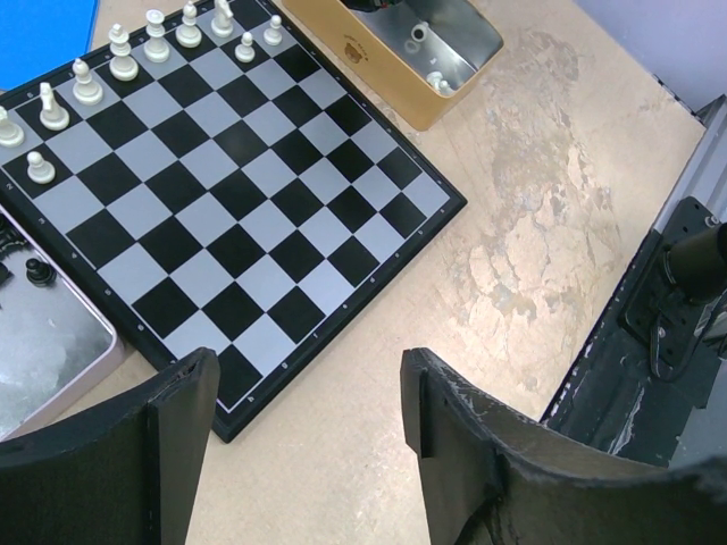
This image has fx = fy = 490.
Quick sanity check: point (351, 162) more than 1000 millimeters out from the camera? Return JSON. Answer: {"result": false}
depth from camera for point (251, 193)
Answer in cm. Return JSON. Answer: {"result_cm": 37}
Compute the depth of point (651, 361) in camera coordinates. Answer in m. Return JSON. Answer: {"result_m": 0.46}
